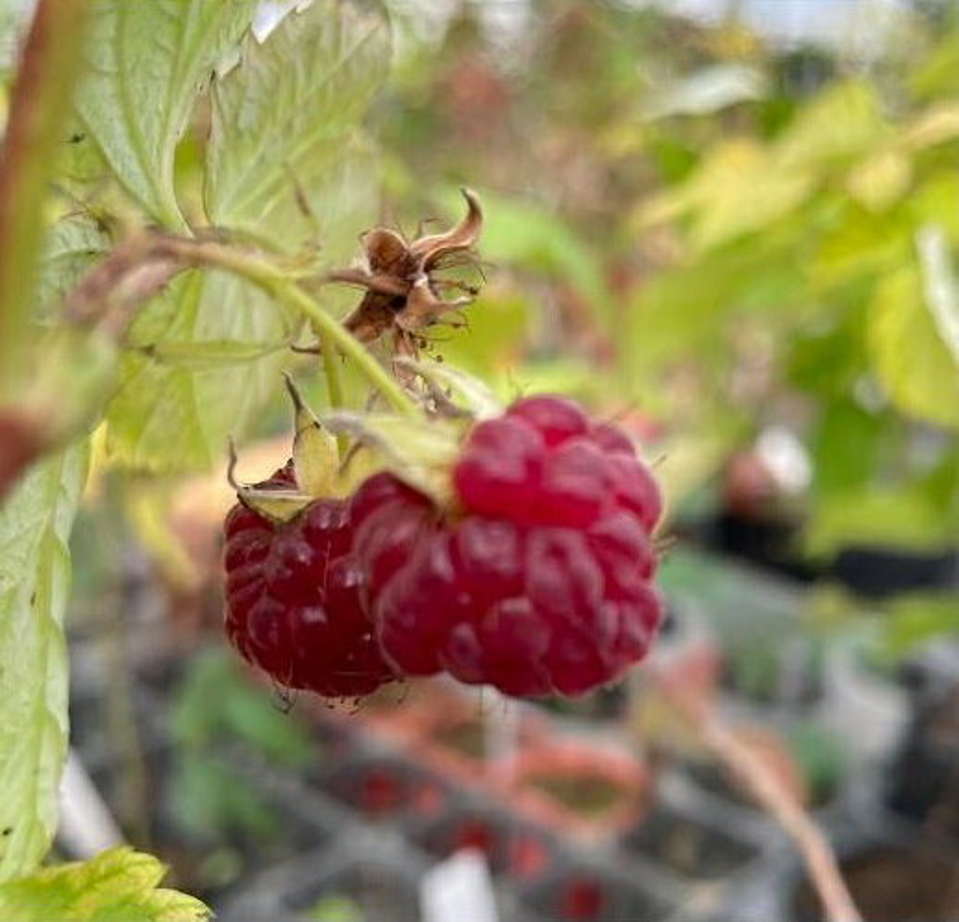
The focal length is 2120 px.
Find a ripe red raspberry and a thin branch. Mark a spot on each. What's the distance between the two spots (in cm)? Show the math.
Ripe red raspberry: pixel (519, 556), depth ≈ 14.2 cm
Thin branch: pixel (291, 299), depth ≈ 14.3 cm
Difference across the image ≈ 2.3 cm
Depth difference = 14.3 - 14.2 = 0.1 cm
Straight-line distance = sqrt(difference across the image^2 + depth difference^2) = sqrt(2.3^2 + 0.1^2) = 2.3 cm
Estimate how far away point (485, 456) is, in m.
0.140
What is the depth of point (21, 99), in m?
0.108
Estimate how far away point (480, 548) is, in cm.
14.1
